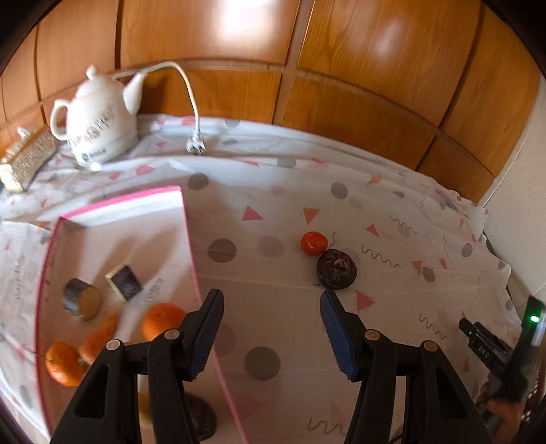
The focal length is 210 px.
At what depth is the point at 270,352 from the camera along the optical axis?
0.161 m

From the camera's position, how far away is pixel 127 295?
14.3cm

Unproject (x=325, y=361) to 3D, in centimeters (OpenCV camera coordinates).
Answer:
(5.0, 11.2, 16.3)

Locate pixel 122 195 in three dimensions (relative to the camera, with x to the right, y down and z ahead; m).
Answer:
(-0.200, -0.057, 0.227)

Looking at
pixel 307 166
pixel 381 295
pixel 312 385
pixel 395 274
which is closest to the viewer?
pixel 312 385

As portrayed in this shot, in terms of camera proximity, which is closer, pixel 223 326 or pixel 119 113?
pixel 223 326

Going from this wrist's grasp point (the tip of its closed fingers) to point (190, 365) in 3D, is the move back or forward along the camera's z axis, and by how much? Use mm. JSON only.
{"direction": "back", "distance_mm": 69}

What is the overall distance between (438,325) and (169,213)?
38.6 cm

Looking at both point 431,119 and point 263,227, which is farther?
point 431,119

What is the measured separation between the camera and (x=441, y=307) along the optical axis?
223mm

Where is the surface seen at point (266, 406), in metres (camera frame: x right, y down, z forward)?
(-0.004, 0.136, 0.130)

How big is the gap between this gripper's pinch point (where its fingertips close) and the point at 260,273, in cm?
8.0

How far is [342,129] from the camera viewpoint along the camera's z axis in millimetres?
386

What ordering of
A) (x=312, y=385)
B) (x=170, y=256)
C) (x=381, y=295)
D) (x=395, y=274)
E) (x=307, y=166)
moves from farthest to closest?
(x=307, y=166), (x=395, y=274), (x=381, y=295), (x=170, y=256), (x=312, y=385)

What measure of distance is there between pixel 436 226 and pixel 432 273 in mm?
105

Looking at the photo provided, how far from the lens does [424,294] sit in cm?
23.3

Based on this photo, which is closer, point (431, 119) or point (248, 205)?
point (248, 205)

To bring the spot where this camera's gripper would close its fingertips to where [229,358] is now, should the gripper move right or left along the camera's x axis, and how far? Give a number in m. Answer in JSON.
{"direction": "left", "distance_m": 0.034}

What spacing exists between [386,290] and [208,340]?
0.736ft

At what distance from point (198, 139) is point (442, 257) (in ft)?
1.558

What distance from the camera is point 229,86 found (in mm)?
324

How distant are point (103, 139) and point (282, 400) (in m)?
0.435

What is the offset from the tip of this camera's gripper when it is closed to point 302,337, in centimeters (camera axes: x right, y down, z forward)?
(2.9, 5.6, 4.5)

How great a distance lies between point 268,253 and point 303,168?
0.160 m

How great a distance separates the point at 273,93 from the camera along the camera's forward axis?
337 mm

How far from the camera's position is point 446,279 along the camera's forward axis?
258mm

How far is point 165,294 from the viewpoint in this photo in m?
0.172
